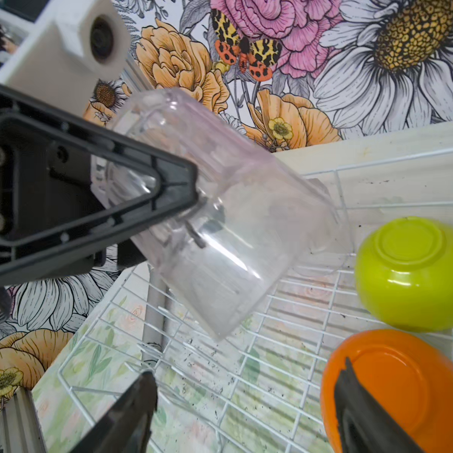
**Turning the picture 90 degrees clockwise into portrait, which half would hold the orange bowl at pixel (411, 378), the top or bottom?**
Bottom

**Suppose someone pokes the orange bowl at pixel (411, 378) so it slides right in the picture; does it go toward the centre or away from the centre of the frame?**
Away from the centre

